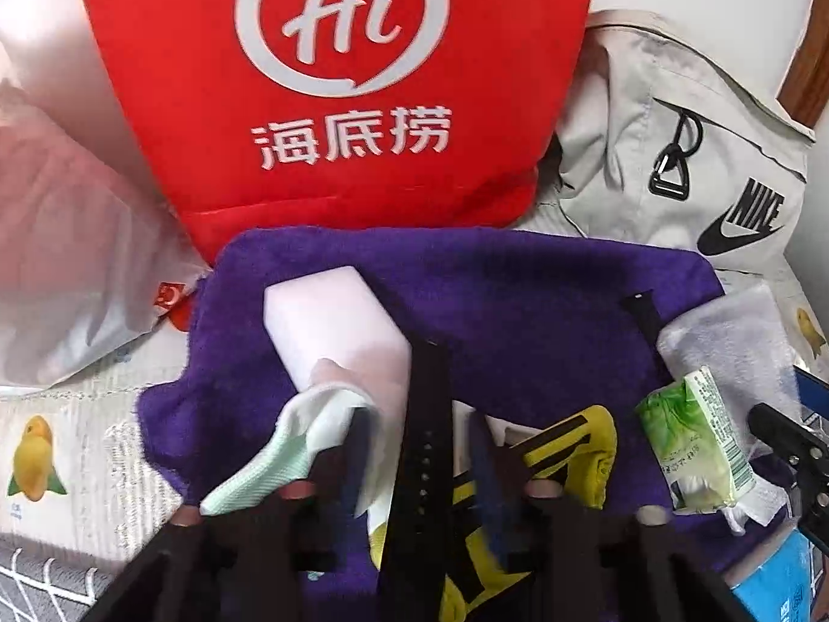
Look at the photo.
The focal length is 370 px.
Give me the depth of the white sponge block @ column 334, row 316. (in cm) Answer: 17.0
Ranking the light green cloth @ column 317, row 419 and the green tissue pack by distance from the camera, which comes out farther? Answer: green tissue pack
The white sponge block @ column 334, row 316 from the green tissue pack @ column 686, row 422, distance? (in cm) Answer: 18.5
